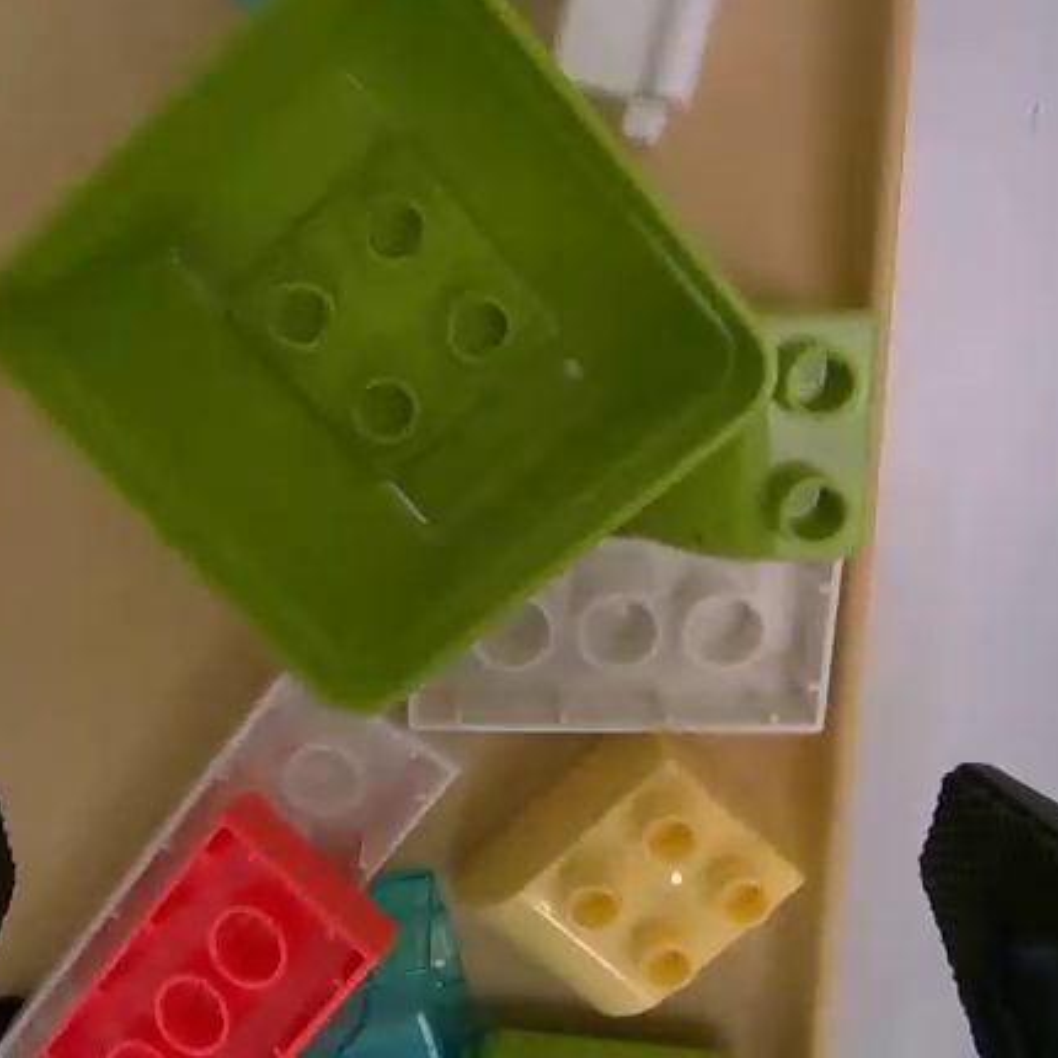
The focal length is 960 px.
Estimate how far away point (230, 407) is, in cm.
11.6
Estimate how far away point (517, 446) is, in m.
0.123
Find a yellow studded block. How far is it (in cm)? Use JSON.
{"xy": [623, 879], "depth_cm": 14.4}
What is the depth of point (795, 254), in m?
0.139
